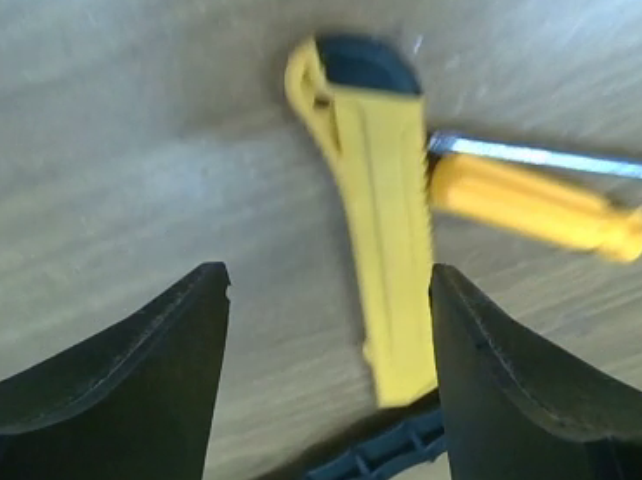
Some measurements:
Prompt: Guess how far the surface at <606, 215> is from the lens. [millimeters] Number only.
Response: 187

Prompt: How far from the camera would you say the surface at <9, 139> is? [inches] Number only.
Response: 7.0

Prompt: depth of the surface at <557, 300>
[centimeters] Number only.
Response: 21.8

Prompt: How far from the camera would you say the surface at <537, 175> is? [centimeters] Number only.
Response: 18.2

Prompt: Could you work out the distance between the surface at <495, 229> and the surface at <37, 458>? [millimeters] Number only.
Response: 161

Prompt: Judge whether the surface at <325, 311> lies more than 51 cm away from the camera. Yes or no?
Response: No

